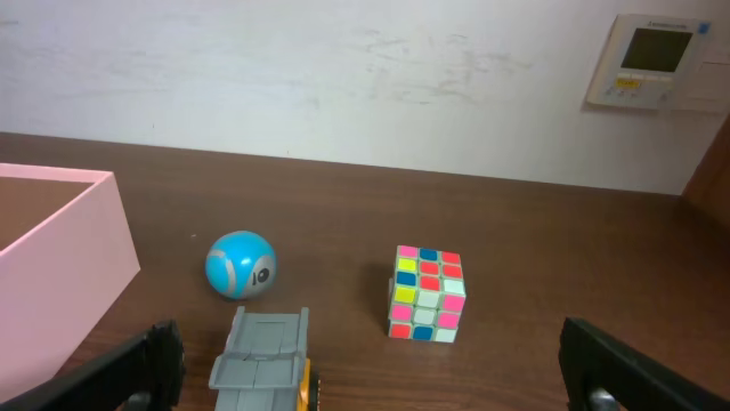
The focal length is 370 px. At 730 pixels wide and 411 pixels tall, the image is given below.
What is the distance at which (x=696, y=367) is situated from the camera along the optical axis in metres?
0.317

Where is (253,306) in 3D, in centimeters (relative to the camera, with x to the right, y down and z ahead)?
(-9.6, 9.1, 33.0)

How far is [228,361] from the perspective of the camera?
19.4 cm

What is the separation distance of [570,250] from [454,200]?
6.48 inches

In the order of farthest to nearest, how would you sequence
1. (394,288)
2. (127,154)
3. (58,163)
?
(127,154) > (58,163) > (394,288)

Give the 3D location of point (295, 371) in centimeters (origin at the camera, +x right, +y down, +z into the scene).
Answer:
(-3.4, 8.8, 19.3)

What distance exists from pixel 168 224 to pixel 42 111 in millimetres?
378

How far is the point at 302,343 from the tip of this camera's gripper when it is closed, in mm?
141

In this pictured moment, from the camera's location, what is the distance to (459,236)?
46.2 cm

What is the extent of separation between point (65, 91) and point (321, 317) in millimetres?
571

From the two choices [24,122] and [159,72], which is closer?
[159,72]

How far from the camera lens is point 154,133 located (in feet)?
1.995

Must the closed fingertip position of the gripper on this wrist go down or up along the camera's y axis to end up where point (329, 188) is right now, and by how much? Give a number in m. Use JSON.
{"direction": "up", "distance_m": 0.057}

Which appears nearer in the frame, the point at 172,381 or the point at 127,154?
the point at 172,381

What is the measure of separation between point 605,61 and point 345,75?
0.385m

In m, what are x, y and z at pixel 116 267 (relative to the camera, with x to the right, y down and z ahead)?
(-0.213, 0.055, 0.320)

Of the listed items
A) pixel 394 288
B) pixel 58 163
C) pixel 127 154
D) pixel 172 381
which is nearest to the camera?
pixel 172 381

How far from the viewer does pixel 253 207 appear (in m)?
0.478

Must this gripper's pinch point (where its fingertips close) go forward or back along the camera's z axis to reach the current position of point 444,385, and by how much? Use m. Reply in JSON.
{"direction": "forward", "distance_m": 0.184}

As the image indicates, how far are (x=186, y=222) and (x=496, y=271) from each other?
36.1 centimetres

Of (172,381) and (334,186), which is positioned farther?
(334,186)

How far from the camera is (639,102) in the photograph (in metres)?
0.569

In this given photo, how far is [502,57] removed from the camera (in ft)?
1.783

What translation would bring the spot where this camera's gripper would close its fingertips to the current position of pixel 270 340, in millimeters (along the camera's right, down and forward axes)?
(-55, 48, 130)

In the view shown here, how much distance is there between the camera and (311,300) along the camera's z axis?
34.4 centimetres

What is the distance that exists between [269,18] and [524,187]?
47.3cm

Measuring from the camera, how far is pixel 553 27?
20.57 inches
